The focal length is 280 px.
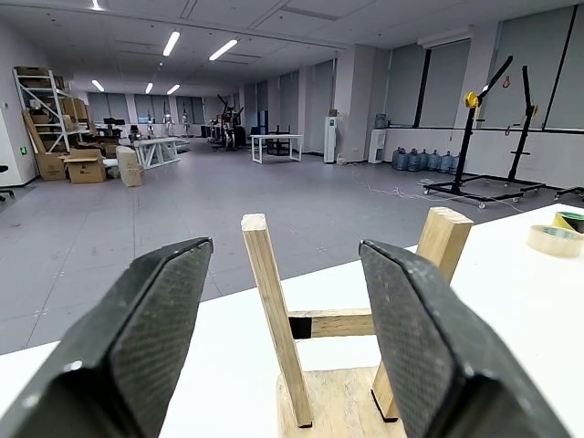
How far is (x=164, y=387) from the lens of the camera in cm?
6.6

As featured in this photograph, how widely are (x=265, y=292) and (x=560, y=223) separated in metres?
0.913

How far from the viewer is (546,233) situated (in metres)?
0.664

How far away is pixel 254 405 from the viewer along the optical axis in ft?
0.986

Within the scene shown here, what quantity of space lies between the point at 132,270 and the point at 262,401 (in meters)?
0.295

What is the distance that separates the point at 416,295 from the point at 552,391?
427mm

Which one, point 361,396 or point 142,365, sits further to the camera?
point 361,396

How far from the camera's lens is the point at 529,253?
654 mm

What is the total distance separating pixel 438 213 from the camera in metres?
0.143

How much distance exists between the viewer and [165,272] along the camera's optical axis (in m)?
0.069

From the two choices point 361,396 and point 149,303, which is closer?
point 149,303

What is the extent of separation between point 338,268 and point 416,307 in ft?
1.705

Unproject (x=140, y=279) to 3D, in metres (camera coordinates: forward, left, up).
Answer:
(0.064, 0.036, -0.011)

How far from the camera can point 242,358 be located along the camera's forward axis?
0.368m

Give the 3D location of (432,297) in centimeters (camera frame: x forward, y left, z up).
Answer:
(6.0, -3.0, -1.4)

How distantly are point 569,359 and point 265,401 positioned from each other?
415mm

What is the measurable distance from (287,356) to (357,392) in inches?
4.81

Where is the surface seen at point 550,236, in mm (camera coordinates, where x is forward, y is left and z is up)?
(654, -610, -6)

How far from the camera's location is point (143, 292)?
0.201 feet

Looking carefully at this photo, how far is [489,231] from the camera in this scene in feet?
2.509
